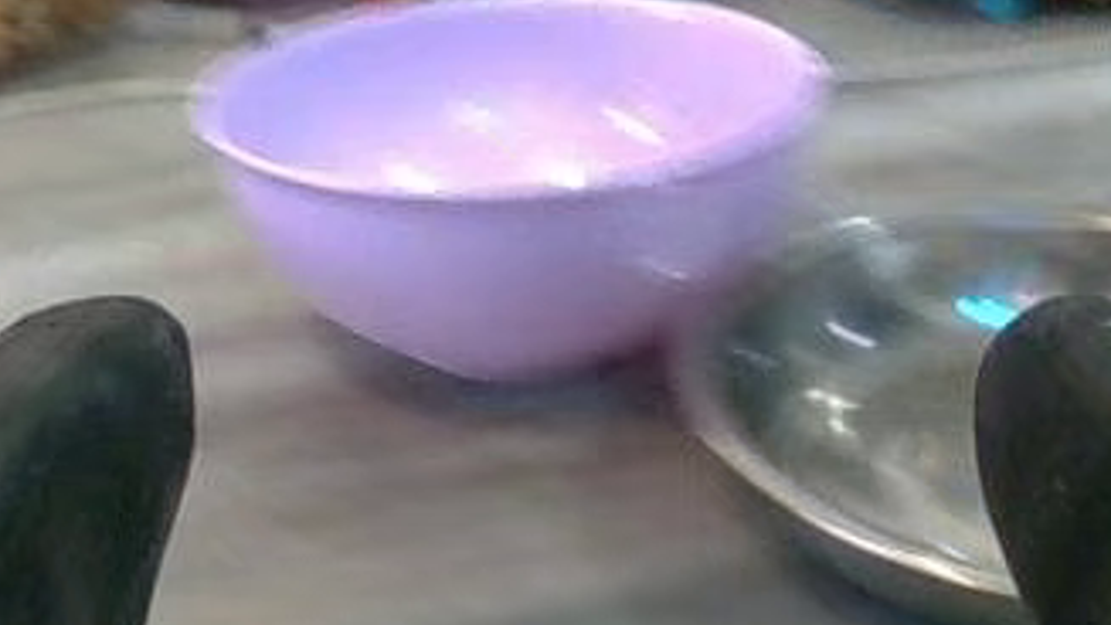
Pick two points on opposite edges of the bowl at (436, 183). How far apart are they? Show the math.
Physical span ≈ 12.3 cm
Endpoints: (229, 183), (796, 183)
Apparent span = 796 - 229 = 567 px
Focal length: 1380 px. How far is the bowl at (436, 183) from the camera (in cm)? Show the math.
Depth = focal length × physical span / apparent span = 1380 × 12.3 / 567 = 29.9 cm
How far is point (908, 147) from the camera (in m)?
0.472
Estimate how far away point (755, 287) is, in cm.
29.1
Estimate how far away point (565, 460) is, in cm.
29.5
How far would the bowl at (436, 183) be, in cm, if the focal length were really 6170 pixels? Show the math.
Depth = focal length × physical span / apparent span = 6170 × 12.3 / 567 = 133.8 cm
